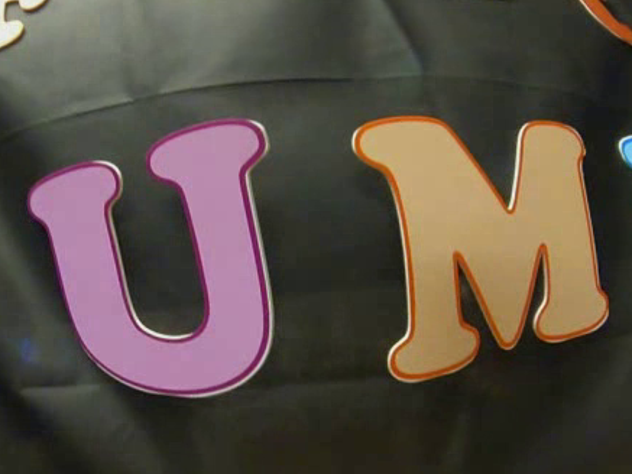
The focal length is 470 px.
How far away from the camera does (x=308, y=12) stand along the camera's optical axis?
1.758ft

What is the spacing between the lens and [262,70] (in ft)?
1.707

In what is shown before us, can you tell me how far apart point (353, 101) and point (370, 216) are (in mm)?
149

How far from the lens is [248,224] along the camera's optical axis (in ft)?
1.357

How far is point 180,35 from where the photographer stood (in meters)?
0.542

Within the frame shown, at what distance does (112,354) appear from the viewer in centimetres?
47.8

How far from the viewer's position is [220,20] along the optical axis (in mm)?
542

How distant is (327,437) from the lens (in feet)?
1.556

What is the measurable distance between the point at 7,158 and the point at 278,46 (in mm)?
387

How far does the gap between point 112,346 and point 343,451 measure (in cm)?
30.5

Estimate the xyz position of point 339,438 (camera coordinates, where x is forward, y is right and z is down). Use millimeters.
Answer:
(475, 39, 247)

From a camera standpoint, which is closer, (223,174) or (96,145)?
(223,174)

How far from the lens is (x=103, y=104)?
523 mm

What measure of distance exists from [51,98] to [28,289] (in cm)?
30.0

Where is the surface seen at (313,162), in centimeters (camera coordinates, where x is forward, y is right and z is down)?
(49.5, 0.1, -9.0)

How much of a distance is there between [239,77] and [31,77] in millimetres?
305

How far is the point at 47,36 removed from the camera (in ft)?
1.841

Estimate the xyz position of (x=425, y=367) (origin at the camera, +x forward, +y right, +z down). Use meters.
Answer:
(0.472, 0.124, 0.147)

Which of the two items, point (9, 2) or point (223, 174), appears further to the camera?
point (9, 2)

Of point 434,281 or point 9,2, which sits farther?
point 9,2

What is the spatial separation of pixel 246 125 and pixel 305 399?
1.052 ft
